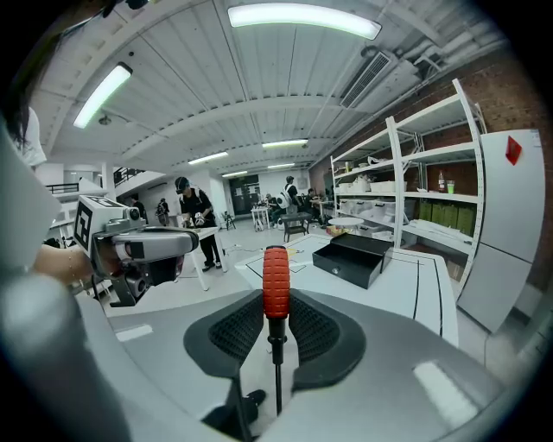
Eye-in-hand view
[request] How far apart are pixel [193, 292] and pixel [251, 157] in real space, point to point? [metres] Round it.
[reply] 4.9 metres
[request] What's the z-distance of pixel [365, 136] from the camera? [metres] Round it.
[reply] 2.3 metres
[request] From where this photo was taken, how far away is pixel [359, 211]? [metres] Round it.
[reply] 2.2 metres
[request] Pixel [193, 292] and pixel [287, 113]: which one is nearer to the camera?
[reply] pixel [193, 292]
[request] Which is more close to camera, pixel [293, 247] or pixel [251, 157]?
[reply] pixel [293, 247]
